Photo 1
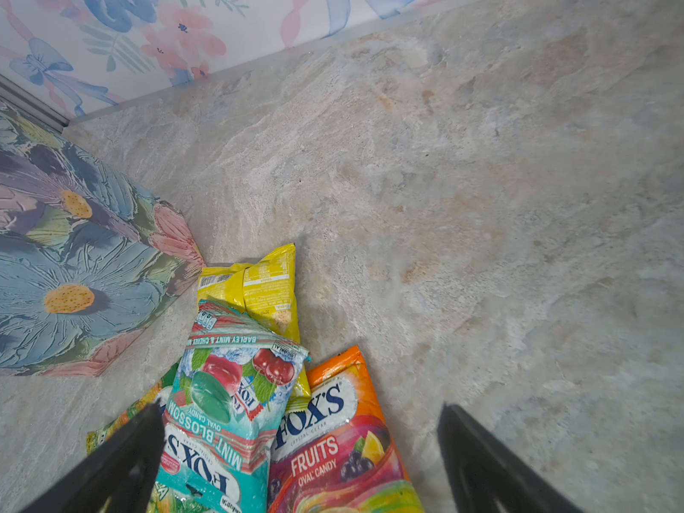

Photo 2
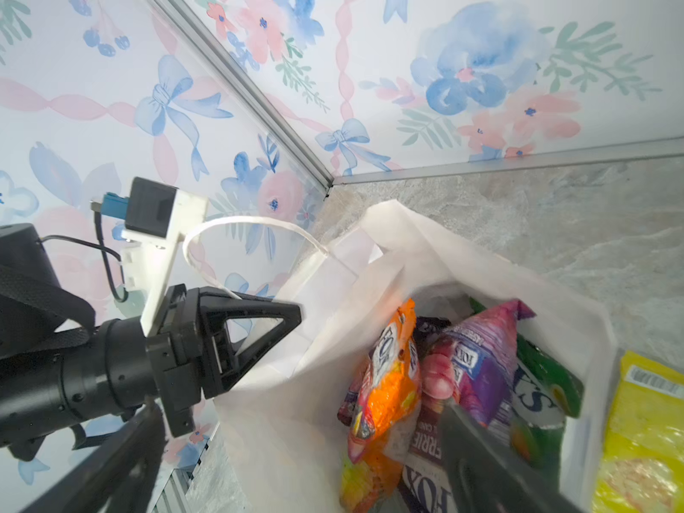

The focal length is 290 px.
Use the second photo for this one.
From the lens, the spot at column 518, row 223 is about forty-three centimetres away.
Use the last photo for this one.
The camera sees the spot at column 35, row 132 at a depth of thirty-seven centimetres.
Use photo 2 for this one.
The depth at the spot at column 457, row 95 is forty-five centimetres.
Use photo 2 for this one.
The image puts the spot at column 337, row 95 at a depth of fifty-four centimetres.
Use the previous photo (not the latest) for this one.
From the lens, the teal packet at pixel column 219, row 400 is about twenty-three centimetres away.
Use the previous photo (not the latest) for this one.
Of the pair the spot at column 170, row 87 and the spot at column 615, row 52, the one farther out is the spot at column 170, row 87.
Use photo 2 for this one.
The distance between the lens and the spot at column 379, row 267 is twenty-six centimetres.
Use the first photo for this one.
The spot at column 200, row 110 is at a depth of forty-two centimetres.
